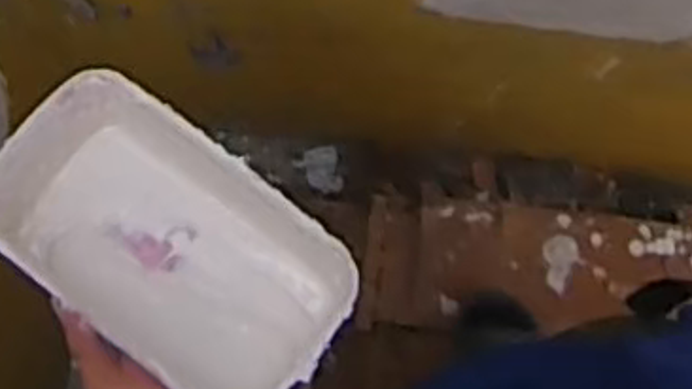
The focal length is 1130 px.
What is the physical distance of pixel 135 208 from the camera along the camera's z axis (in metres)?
0.634

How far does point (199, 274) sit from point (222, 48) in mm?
720

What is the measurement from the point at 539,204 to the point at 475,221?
0.097 meters

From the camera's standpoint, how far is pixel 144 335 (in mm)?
610

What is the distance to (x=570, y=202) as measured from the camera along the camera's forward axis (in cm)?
166.5

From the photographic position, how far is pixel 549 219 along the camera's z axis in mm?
1660

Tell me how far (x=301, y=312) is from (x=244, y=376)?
48mm

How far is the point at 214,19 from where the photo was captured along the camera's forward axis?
1.248 m

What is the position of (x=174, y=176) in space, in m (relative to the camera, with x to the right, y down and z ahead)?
(-0.098, -0.010, 0.641)

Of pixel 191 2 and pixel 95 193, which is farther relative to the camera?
pixel 191 2

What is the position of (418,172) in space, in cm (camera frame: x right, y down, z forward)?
(10.7, -3.2, 167.8)

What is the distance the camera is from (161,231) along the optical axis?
0.632 meters

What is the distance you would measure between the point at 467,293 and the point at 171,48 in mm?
627

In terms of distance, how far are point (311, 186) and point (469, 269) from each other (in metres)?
0.263

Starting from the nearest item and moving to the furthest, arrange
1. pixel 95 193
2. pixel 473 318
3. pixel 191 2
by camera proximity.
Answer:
pixel 95 193
pixel 191 2
pixel 473 318

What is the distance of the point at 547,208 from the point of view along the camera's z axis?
1662mm

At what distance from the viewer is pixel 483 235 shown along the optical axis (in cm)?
164.7

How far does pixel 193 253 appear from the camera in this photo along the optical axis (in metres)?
0.632

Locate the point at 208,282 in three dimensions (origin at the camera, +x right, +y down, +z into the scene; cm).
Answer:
(-7.7, 4.9, 62.8)

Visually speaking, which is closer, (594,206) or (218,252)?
(218,252)

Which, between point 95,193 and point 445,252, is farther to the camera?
point 445,252

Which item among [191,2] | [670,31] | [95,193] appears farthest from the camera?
[191,2]

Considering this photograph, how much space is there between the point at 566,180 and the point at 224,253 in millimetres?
1100
